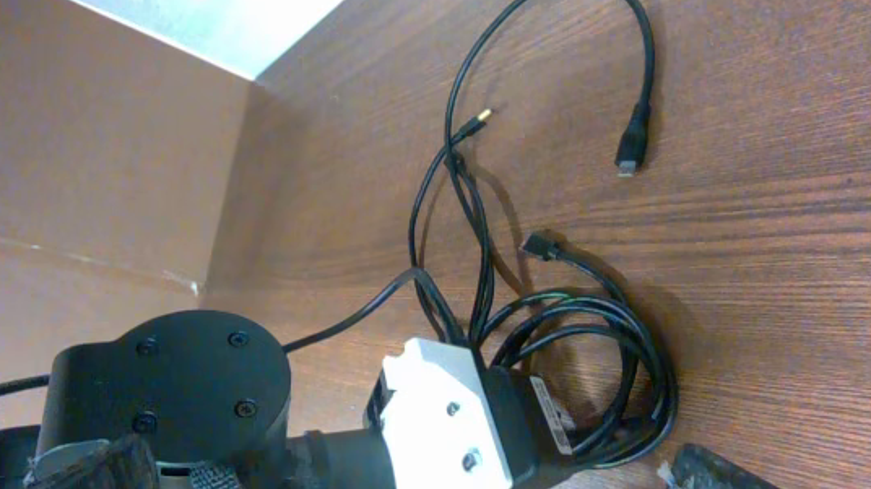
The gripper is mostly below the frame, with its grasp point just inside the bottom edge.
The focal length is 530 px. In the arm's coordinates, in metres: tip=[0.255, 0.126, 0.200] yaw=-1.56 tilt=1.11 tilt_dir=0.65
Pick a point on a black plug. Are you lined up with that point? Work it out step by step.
Black plug: at (628, 158)
Going straight down, the gripper lands at: (804, 477)
Offset right in the picture ≈ -0.048 m
Offset up in the picture ≈ 0.177 m
Picture right, in the arm's axes = (cos(yaw), sin(yaw)) = (cos(-1.56), sin(-1.56)) = (0.011, -1.000)
Picture up, in the arm's axes = (-sin(yaw), cos(yaw)) = (1.000, 0.011)
Move = offset right · picture right + offset up · picture up = -0.048 · (0.011, -1.000) + 0.177 · (1.000, 0.011) = (0.176, 0.050) m
Target = tip + move = (0.255, 0.126) + (0.176, 0.050) = (0.431, 0.176) m
Distance to move = √(0.176² + 0.050²) = 0.183 m
Lined up (within 0.02 m)? 0.183 ≥ 0.02, so no
